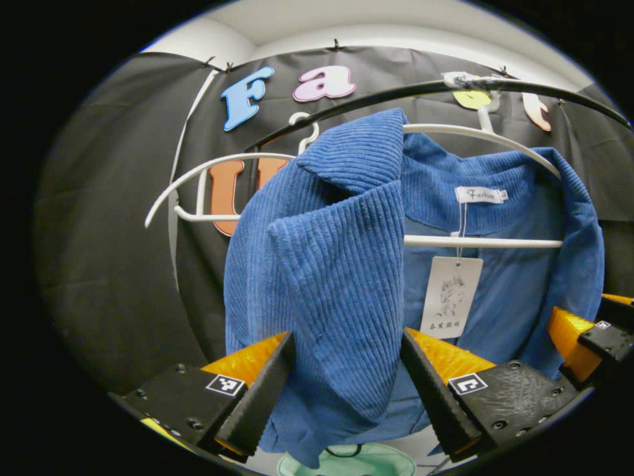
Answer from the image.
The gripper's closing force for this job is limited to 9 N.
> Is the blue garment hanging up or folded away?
Hanging up
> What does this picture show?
It shows a robotic gripper in front of a blue corduroy jacket hanging on a rail against a dark curtain.
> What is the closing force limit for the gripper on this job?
The closing force limit is 9 N.
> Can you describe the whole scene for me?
A blue corduroy garment hangs on a white hanger from a curved black rail, with black and orange gripper fingers in front of it. Behind it, a dark curtain is decorated with colorful letters. Something pale green is partly visible at the bottom.
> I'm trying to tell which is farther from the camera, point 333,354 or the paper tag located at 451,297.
the paper tag located at 451,297
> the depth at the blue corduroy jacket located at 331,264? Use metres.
0.089 m
